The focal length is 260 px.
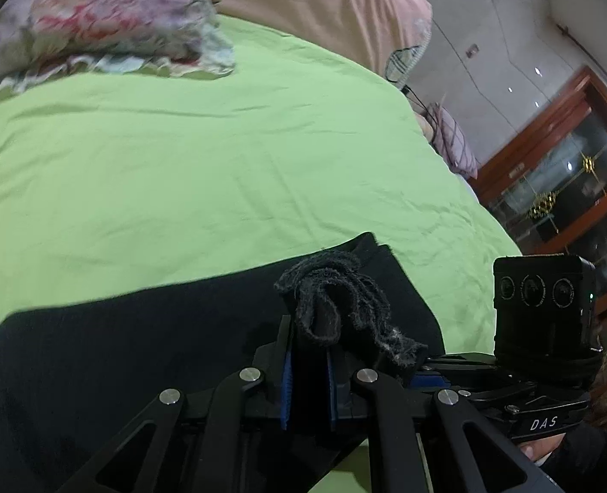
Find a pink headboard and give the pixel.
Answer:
(336, 6)

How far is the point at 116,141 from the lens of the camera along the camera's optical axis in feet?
0.542

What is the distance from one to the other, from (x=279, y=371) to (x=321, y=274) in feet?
0.143

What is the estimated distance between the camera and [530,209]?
144.4cm

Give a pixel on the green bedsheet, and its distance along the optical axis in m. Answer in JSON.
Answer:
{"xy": [185, 160], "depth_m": 0.198}

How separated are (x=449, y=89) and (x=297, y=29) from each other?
1291 millimetres

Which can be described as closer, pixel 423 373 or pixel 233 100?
pixel 423 373

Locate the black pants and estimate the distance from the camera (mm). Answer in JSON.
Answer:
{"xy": [143, 353], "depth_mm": 104}

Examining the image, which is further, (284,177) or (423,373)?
(284,177)

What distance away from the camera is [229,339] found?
13.3cm

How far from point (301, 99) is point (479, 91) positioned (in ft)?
5.412

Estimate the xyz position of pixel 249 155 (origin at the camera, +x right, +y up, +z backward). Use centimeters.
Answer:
(-5.2, 8.7, -24.0)

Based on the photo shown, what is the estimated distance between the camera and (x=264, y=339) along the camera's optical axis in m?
0.142

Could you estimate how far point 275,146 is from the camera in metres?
0.266

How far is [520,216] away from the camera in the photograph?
1548mm

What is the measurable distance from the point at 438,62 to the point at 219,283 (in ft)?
4.828

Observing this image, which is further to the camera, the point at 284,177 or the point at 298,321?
the point at 284,177

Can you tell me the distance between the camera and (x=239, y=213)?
0.660 feet

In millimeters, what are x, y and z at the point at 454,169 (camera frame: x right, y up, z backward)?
(869, 452, -1299)

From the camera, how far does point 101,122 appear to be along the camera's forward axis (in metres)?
0.163
